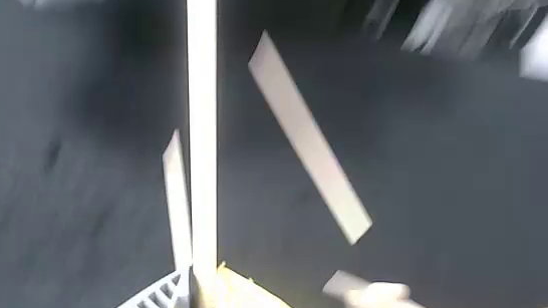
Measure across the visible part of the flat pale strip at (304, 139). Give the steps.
Real size ≈ 3.2 cm
Edges: (292, 146), (320, 131)
Apparent size = √((320 - 292)² + (146 - 131)²) = 32 px
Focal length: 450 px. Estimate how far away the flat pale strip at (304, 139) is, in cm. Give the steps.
Distance = focal length · real size / apparent size = 450 · 3.2 / 32 = 45.0 cm
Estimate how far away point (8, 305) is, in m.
0.36
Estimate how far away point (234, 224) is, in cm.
39.6
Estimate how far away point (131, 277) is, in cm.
37.6
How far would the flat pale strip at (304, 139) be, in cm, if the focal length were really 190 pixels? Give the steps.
Distance = focal length · real size / apparent size = 190 · 3.2 / 32 = 19.0 cm
